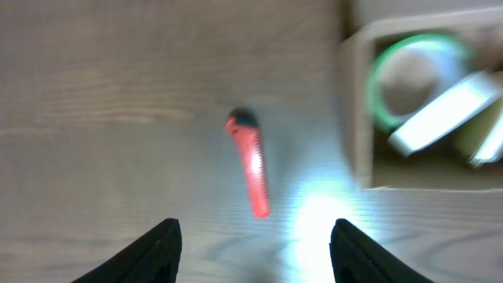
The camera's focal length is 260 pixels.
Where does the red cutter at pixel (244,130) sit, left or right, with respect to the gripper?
left
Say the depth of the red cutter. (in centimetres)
31.8
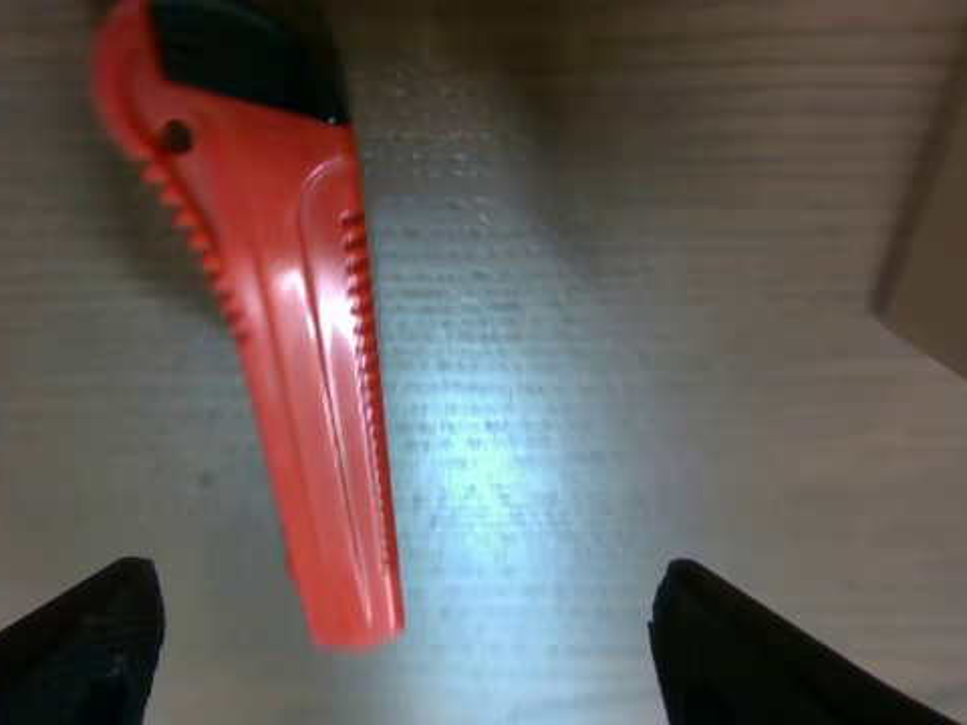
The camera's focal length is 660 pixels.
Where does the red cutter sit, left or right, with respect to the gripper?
left
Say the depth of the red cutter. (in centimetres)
9.2
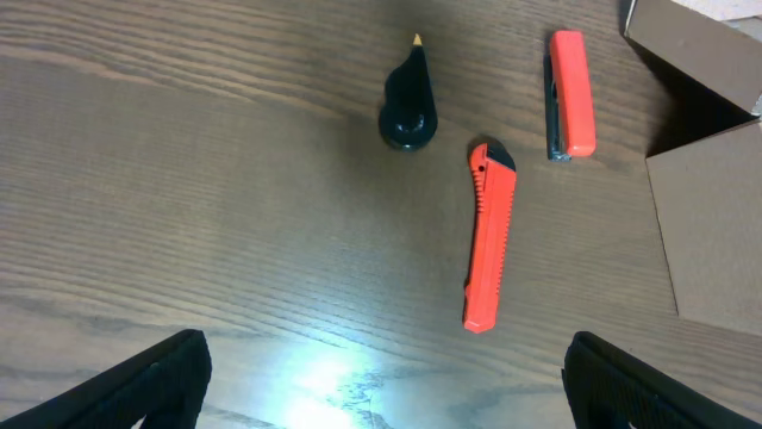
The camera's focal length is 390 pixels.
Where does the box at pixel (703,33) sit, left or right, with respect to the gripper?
right
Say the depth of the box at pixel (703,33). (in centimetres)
25.7
